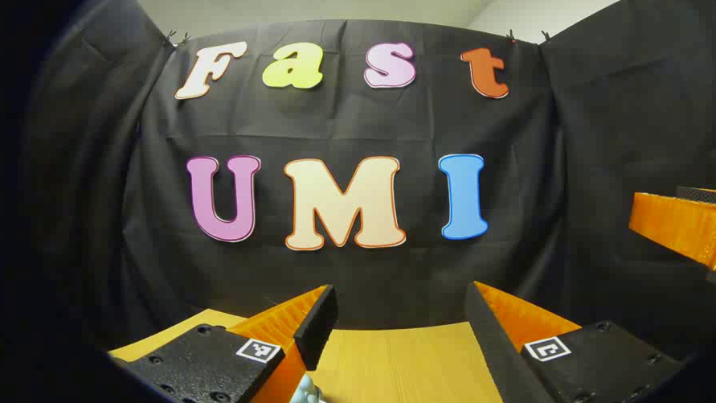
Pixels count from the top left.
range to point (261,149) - 76 cm
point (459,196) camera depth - 74 cm
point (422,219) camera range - 74 cm
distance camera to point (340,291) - 74 cm
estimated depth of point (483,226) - 73 cm
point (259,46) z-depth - 80 cm
